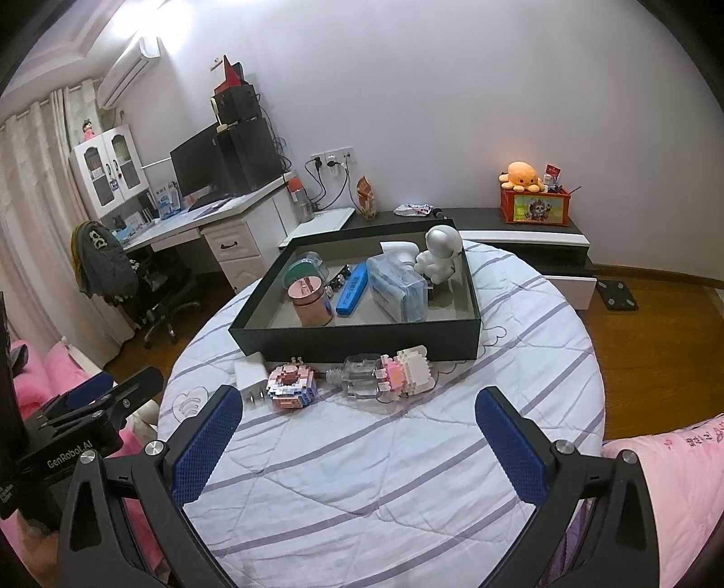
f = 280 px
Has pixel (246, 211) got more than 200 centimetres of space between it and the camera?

nope

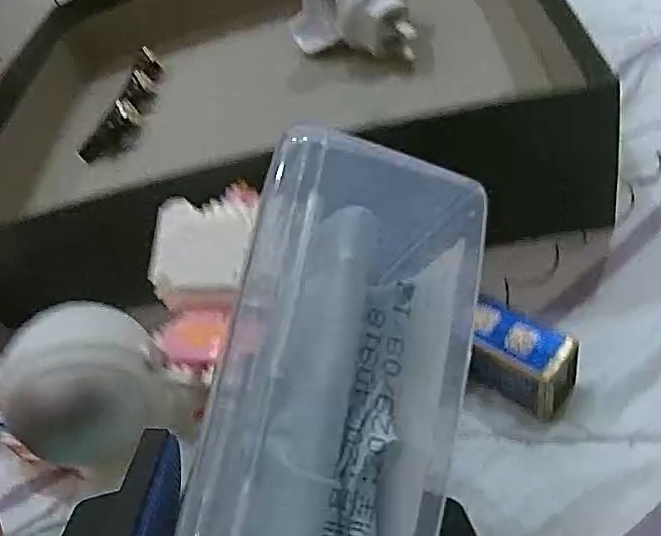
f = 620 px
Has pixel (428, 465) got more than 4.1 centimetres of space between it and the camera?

yep

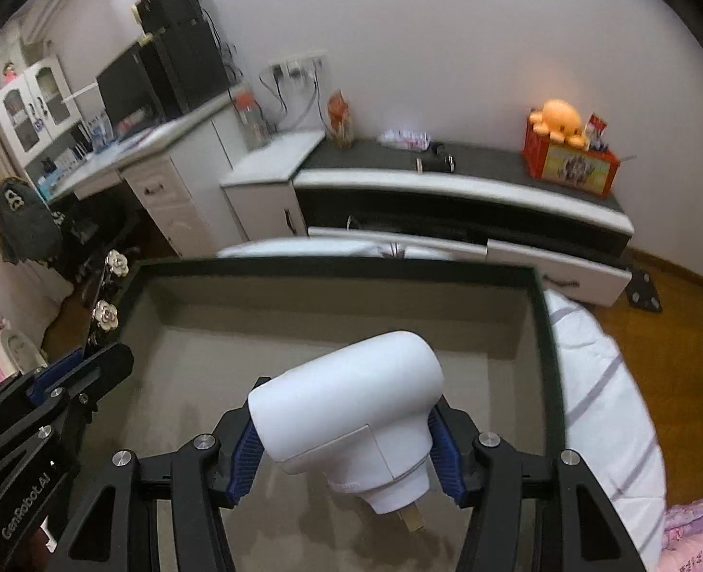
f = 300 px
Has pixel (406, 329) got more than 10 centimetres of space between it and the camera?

yep

